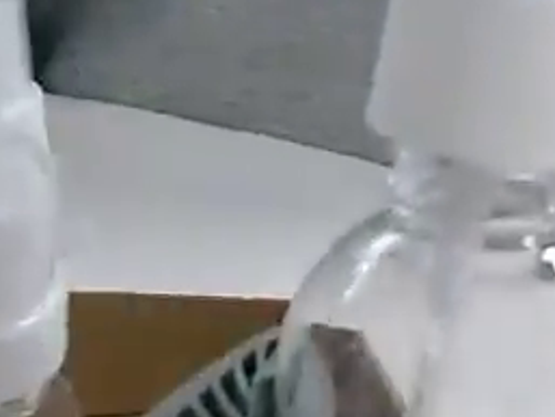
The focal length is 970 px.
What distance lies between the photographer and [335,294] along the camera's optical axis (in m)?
0.10

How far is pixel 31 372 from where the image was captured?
0.615 ft

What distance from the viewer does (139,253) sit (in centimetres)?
41.4

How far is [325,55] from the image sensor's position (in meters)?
0.47

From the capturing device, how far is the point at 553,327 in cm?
8.9

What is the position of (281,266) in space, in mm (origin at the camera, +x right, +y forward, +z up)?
(2, 431, -25)

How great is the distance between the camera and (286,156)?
0.50 metres

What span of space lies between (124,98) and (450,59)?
0.42 metres

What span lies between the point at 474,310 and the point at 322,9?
377mm

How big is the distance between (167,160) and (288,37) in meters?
0.08

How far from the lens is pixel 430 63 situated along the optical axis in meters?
0.08

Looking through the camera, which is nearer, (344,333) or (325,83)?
(344,333)

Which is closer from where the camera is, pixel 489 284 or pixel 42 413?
pixel 489 284

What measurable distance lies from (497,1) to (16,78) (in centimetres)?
15.7

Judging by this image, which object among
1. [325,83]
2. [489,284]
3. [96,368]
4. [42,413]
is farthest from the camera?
[325,83]

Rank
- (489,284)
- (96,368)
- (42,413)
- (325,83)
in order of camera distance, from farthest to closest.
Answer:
(325,83) > (96,368) > (42,413) > (489,284)

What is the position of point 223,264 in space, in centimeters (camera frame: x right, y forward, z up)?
(-2.2, 42.3, -2.4)

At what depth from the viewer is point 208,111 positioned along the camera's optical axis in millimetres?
497

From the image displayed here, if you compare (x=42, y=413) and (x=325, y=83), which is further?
(x=325, y=83)

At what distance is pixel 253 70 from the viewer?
47.8 centimetres

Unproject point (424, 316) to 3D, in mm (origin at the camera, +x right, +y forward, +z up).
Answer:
(14, 90, -10)

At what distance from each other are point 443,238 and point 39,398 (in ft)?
0.43

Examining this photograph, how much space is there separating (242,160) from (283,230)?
5.3cm
